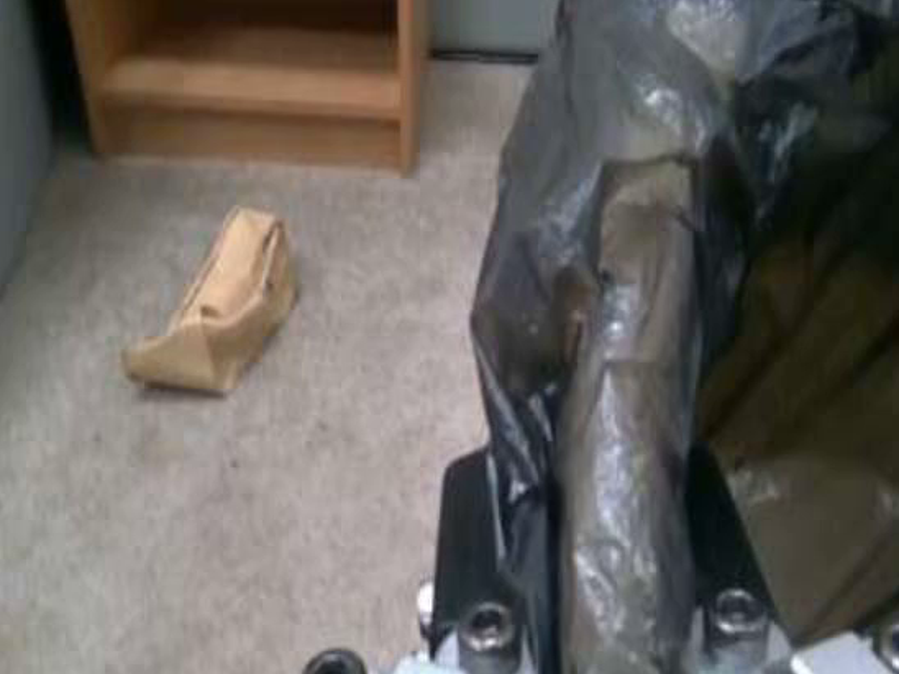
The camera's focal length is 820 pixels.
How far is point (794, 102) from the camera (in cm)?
14.4
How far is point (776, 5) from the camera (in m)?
0.144
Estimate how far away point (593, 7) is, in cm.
14.9
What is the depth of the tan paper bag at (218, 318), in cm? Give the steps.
True span ≈ 16.9 cm
Endpoints: (167, 386), (284, 232)
Span in the image = sqrt((284 - 167)^2 + (386 - 232)^2) = 193 px
Depth = focal length * true span / span in the image = 820 * 16.9 / 193 = 71.8 cm
